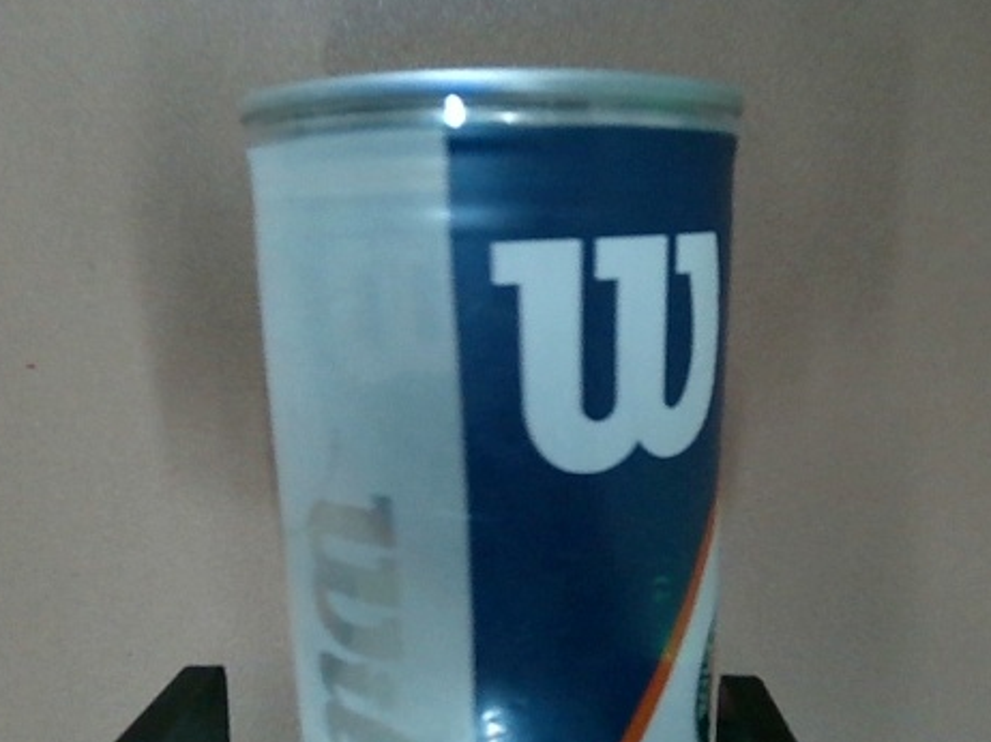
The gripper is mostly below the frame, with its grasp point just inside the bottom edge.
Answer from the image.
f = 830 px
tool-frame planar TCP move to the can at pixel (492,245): Right 0.6 cm and up 8.7 cm
